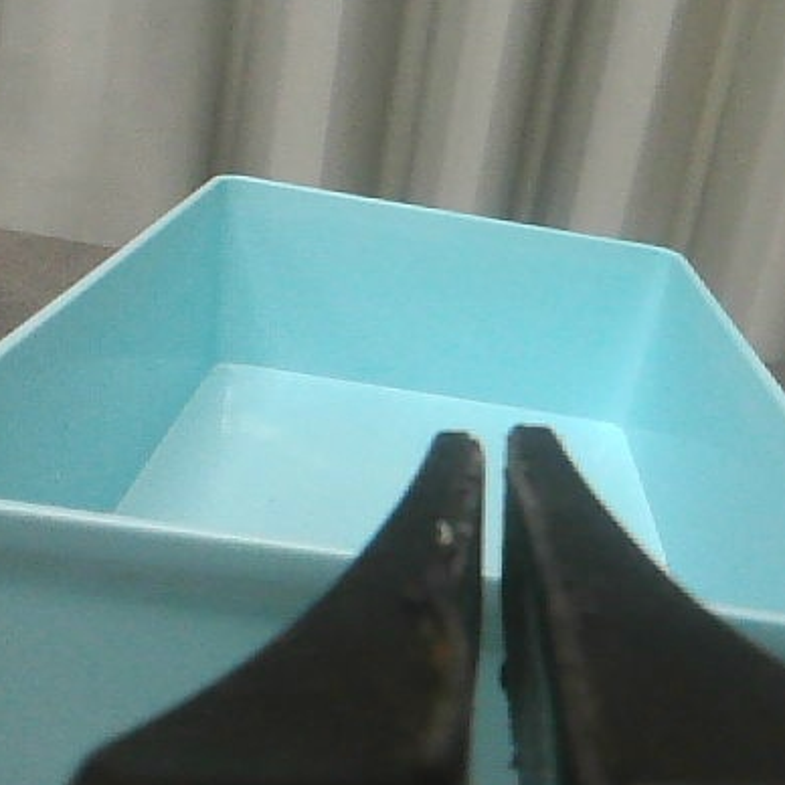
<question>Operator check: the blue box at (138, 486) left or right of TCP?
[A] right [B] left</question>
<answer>B</answer>
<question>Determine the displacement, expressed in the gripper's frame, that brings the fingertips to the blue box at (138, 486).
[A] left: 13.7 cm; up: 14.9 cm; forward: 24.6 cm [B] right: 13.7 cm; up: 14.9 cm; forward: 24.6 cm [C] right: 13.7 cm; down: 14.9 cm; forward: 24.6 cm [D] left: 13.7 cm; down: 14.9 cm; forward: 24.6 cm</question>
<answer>D</answer>
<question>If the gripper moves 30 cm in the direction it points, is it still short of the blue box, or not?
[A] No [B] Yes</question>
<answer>A</answer>
